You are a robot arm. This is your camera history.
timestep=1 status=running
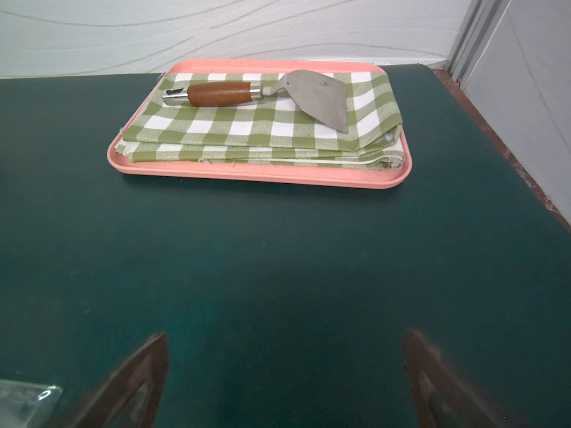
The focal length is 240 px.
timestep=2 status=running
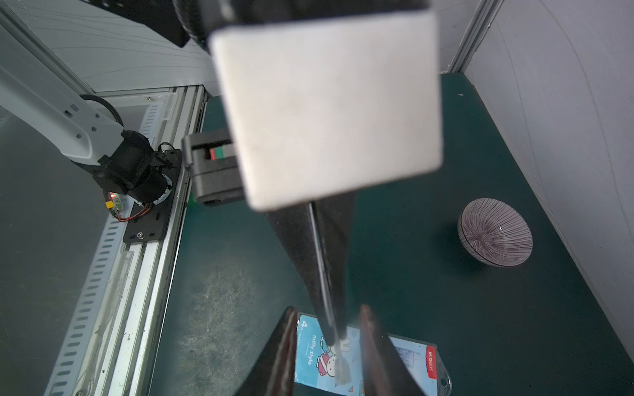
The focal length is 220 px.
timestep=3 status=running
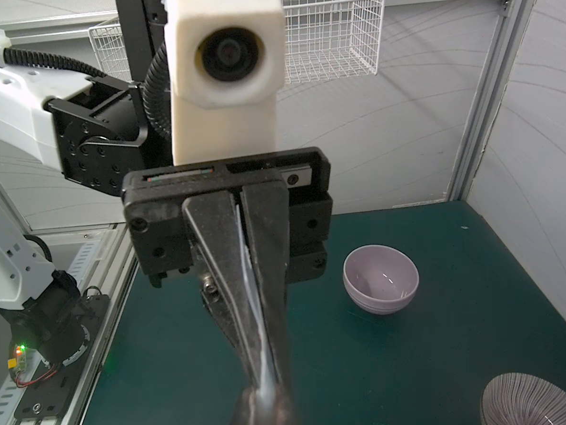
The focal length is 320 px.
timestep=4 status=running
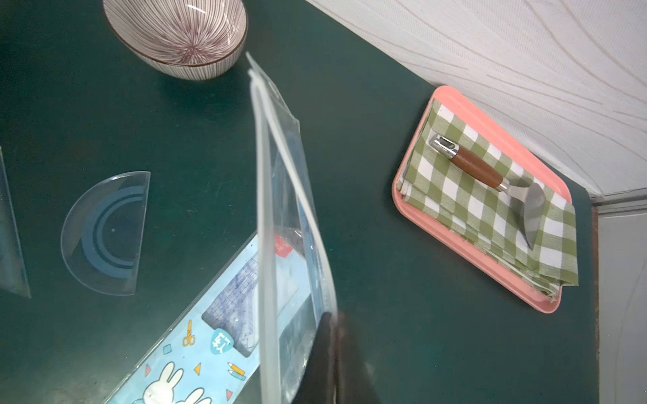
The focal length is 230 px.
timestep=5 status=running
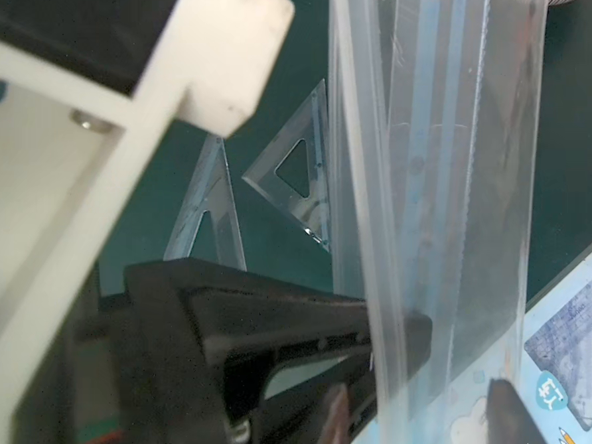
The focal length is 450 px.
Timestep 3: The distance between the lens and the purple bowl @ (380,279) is 59 cm.
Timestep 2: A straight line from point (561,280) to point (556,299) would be 4 cm long.
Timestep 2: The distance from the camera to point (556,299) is 39 cm.
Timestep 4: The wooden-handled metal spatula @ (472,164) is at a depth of 33 cm.
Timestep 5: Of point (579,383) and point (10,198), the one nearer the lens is point (10,198).
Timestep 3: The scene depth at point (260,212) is 13 cm.
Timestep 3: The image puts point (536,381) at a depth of 42 cm.
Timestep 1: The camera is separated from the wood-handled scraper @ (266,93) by 29 cm.
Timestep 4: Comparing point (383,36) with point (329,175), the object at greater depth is point (383,36).
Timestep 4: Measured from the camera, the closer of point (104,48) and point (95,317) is point (95,317).
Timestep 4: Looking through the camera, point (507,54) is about 33 cm away.
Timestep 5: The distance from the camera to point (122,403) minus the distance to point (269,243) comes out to -23 cm.
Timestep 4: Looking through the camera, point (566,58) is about 30 cm away.
